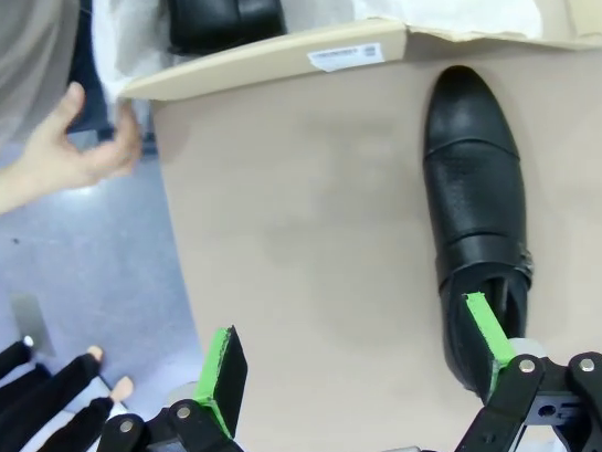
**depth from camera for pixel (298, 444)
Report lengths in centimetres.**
44.9 cm.

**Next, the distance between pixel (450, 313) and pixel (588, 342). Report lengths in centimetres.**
22.3 cm.

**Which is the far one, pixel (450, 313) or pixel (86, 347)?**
Pixel (86, 347).

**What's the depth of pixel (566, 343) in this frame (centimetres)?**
35.7 cm.

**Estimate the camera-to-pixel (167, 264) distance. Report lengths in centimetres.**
151.2 cm.

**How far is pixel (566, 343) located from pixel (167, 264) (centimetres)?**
141.2 cm.

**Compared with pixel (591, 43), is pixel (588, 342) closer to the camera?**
Nope.

